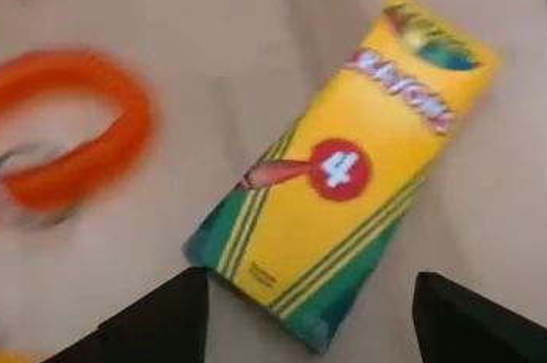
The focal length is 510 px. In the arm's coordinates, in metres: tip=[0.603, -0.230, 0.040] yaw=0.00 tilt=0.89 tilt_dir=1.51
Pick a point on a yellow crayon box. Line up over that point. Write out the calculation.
Yellow crayon box: at (342, 172)
Where the gripper would land: (306, 290)
Offset right in the picture ≈ 0.009 m
Offset up in the picture ≈ 0.027 m
Picture right, in the arm's axes = (cos(yaw), sin(yaw)) = (cos(0.00), sin(0.00)) = (1.000, 0.000)
Picture up, in the arm's axes = (-sin(yaw), cos(yaw)) = (0.000, 1.000)
Move = offset right × picture right + offset up × picture up = 0.009 × (1.000, 0.000) + 0.027 × (0.000, 1.000) = (0.009, 0.027) m
Target = tip + move = (0.603, -0.230) + (0.009, 0.027) = (0.612, -0.203) m
Distance to move = √(0.009² + 0.027²) = 0.028 m
Lined up to begin with (within 0.02 m)? 0.028 ≥ 0.02, so no
